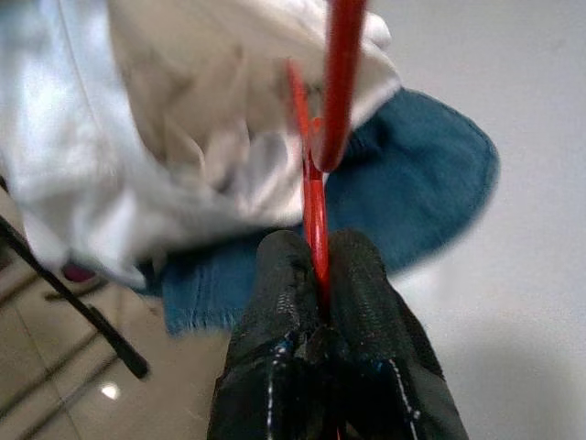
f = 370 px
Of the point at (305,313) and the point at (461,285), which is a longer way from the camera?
point at (461,285)

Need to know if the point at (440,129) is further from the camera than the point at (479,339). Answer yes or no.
yes

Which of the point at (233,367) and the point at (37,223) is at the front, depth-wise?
point at (233,367)

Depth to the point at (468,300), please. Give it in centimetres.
18.8

